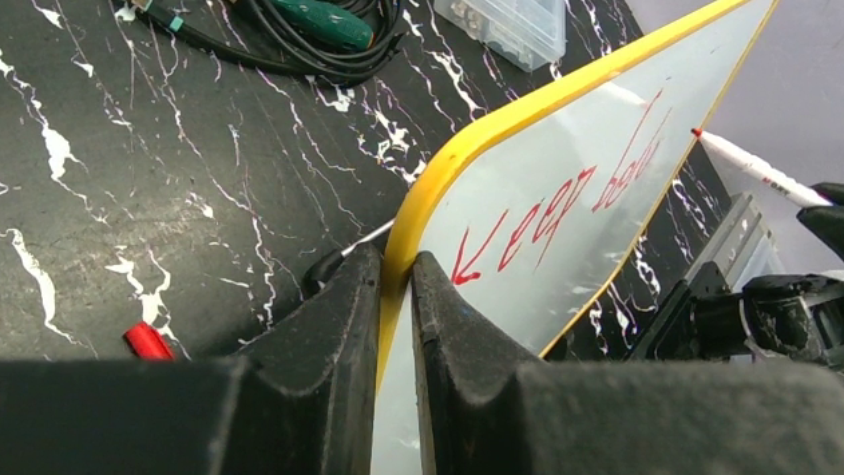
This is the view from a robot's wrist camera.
hmm, the red cap near (x=143, y=336)... left of my hand or right?
Left!

pointing line of jaws within 2 cm of the whiteboard near (x=533, y=198)
no

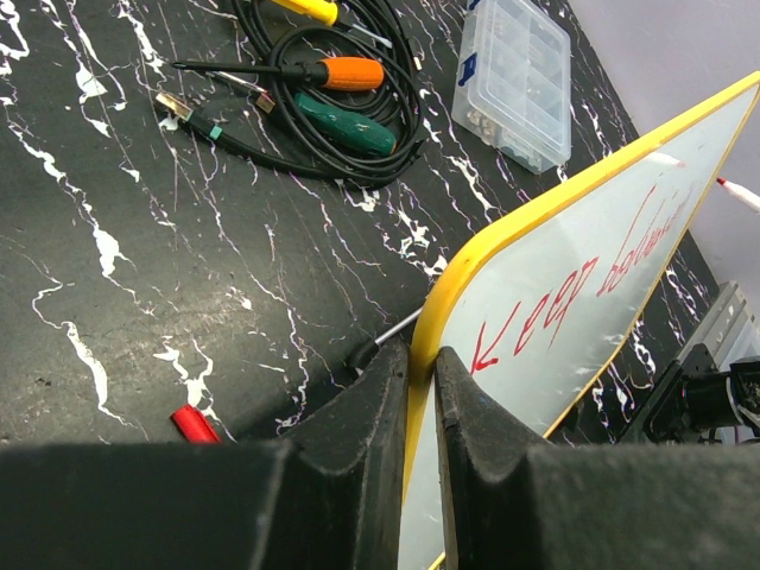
hmm, the whiteboard near (x=543, y=287)... left of my hand or right?
Right!

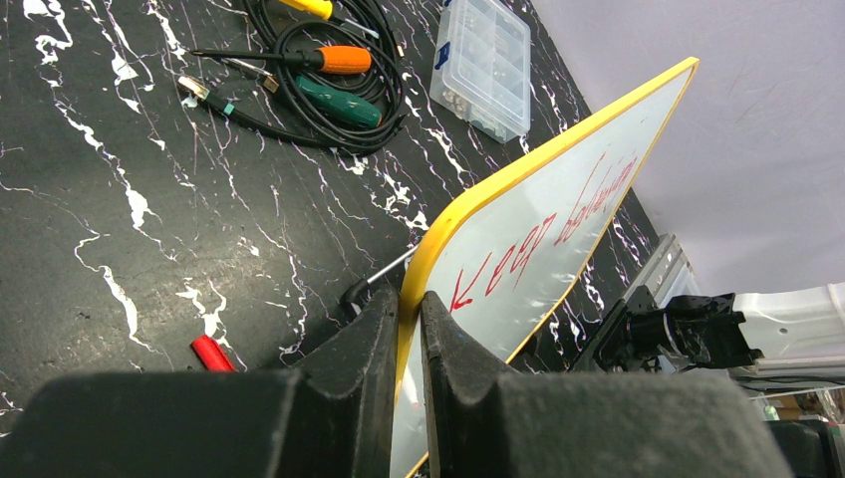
hmm, the orange-handled screwdriver near (x=342, y=60)... left of my hand or right?
Left!

